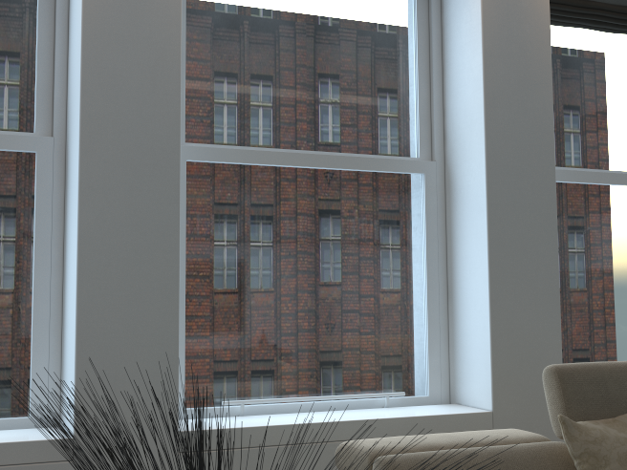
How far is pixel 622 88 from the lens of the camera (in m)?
4.81

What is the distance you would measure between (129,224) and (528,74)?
2.05 meters

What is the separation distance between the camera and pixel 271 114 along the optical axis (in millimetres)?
3896

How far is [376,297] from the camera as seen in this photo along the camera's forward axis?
4.02m

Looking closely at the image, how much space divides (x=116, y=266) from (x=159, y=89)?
0.72 metres

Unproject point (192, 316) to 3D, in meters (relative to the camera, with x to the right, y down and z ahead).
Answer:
(-0.52, 0.35, 3.64)

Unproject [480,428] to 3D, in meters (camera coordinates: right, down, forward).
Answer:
(0.73, 0.85, 3.82)

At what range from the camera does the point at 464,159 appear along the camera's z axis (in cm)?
408

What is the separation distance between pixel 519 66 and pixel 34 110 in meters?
2.23

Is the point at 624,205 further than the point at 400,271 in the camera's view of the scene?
Yes

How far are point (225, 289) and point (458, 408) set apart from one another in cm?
120

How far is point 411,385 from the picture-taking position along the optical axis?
407cm

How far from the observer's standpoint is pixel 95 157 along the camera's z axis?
3.17 meters

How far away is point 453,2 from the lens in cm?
418

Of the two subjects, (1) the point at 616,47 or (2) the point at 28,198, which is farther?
(1) the point at 616,47

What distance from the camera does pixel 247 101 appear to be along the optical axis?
3.85 meters

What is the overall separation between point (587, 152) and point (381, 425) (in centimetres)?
202

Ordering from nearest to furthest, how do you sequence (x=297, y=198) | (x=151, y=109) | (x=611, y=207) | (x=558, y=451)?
(x=558, y=451)
(x=151, y=109)
(x=297, y=198)
(x=611, y=207)

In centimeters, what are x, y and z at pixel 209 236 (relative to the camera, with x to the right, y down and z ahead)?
(-45, 1, 369)

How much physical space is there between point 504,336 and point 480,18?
1474 mm

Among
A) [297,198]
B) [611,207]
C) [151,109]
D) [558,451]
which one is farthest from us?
[611,207]

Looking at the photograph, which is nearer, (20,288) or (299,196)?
(20,288)

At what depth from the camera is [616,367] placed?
3225 mm
